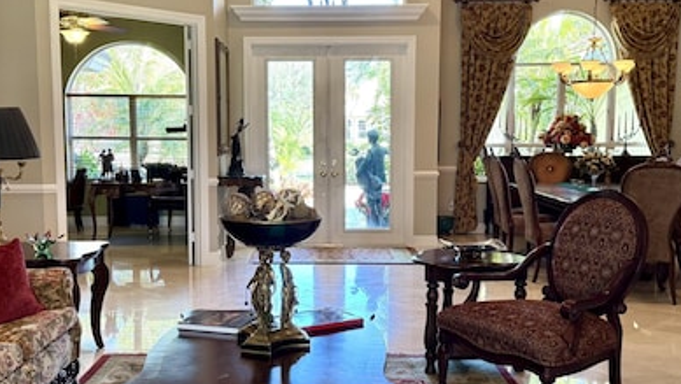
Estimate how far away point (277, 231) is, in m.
2.654
